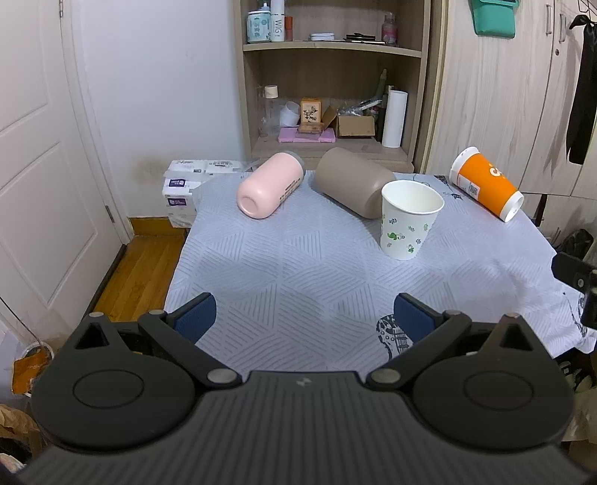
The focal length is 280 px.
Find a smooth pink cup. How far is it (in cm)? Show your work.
Position in the image: (260, 194)
Endpoints: (256, 169), (285, 198)
Apparent size = sqrt((285 - 256)**2 + (198 - 169)**2) = 41 px
Physical size ~ 5.7 cm
Distance = focal length * physical size / apparent size = 280 * 5.7 / 41 = 38.9 cm
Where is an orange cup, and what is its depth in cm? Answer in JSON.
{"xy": [473, 172], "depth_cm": 40.9}
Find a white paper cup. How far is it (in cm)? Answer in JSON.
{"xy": [417, 199], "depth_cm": 32.2}
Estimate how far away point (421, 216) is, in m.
0.277
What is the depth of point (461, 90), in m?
0.554
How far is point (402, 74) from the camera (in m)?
0.712
